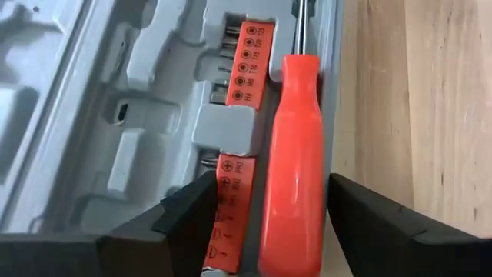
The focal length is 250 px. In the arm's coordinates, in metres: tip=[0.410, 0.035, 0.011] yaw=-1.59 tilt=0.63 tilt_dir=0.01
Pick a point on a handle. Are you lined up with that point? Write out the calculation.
Handle: at (296, 155)
Going straight down, the gripper lands at: (271, 184)
Offset right in the image: about 0.007 m
Offset up in the image: about 0.007 m
Image right, in the arm's axes = (cos(yaw), sin(yaw)) = (cos(-1.59), sin(-1.59)) = (-0.019, -1.000)
Image up, in the arm's axes = (-sin(yaw), cos(yaw)) = (1.000, -0.019)
Move = offset right * image right + offset up * image up = 0.007 * (-0.019, -1.000) + 0.007 * (1.000, -0.019) = (0.007, -0.007) m
New position = tip + move = (0.410, 0.035) + (0.007, -0.007) = (0.417, 0.028) m
Distance to move = sqrt(0.007^2 + (-0.007)^2) = 0.010 m
Lined up (within 0.02 m)? 0.010 < 0.02, so yes
